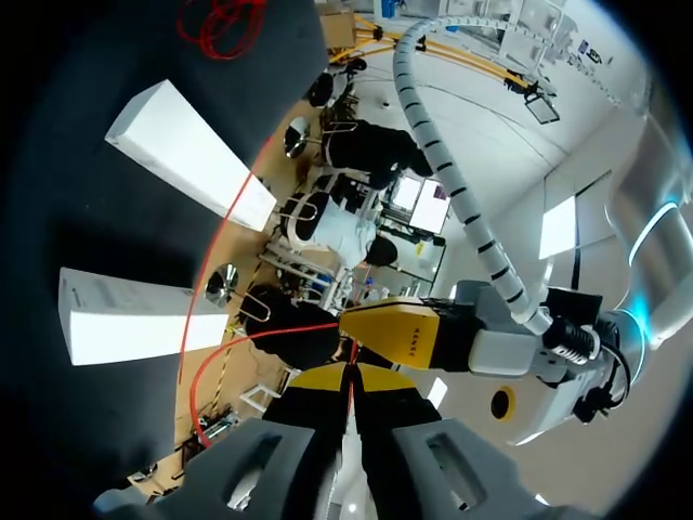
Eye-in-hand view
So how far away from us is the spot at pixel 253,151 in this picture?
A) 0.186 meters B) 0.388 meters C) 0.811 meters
B
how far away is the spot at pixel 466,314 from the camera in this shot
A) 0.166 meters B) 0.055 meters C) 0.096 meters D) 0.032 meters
C
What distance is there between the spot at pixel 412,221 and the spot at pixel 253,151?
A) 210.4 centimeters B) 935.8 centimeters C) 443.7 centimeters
A
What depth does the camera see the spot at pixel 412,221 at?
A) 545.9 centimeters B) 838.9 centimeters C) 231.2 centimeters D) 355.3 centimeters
C
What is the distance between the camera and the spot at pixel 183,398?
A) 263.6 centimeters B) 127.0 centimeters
B
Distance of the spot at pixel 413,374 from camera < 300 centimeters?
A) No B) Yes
A
